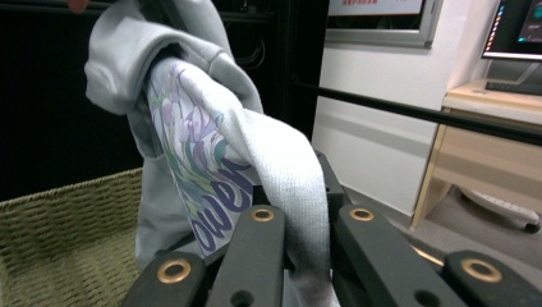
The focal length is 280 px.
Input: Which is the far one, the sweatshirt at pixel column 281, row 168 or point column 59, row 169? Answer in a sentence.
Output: Point column 59, row 169 is the more distant one.
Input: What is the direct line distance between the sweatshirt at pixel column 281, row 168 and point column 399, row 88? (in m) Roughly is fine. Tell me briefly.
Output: Looks like 1.5 meters.
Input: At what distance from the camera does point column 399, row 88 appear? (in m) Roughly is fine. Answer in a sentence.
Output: It's about 1.4 meters away.
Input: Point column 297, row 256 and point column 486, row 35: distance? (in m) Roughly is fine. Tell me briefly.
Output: Approximately 1.8 meters.
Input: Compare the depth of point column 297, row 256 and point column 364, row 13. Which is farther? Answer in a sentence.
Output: I think point column 364, row 13.
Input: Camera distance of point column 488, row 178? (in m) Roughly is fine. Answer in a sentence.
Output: The depth is 1.2 meters.
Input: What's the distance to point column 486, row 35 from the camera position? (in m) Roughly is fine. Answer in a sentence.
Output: Point column 486, row 35 sits about 1.4 meters away.
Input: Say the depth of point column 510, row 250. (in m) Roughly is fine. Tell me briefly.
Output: 1.4 meters, roughly.
